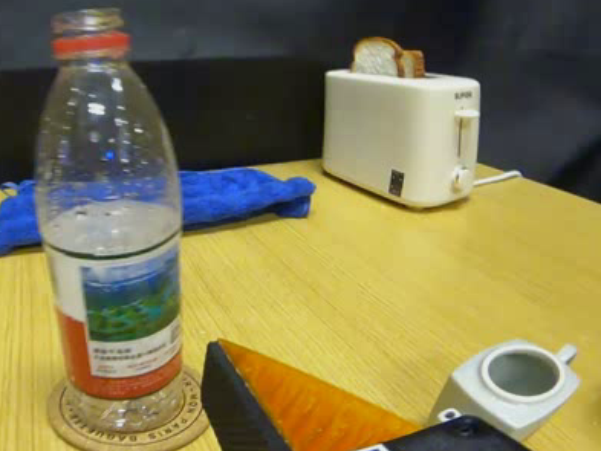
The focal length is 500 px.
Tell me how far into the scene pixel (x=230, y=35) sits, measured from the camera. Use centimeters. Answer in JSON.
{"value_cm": 58.9}
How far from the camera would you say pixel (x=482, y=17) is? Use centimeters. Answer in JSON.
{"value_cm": 75.4}
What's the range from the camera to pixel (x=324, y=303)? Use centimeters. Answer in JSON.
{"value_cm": 37.3}
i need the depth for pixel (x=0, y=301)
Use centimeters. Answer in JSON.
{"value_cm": 31.5}
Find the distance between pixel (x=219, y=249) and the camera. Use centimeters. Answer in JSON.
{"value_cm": 44.3}
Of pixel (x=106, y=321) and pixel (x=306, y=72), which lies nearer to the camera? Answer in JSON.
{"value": "pixel (x=106, y=321)"}
